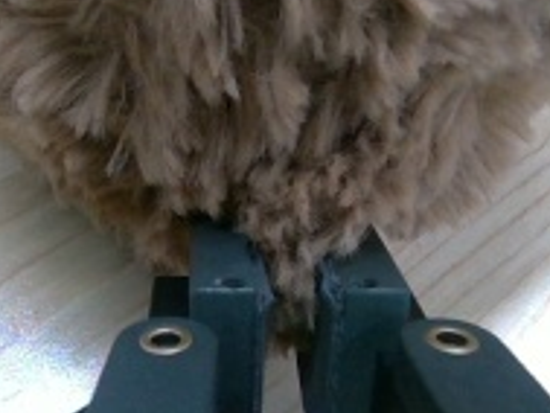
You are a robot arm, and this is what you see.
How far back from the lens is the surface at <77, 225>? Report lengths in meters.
0.123 meters
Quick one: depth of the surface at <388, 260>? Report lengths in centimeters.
8.8 centimeters
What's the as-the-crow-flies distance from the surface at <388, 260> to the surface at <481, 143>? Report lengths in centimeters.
2.5 centimeters
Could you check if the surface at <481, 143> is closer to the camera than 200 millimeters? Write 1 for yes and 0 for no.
1
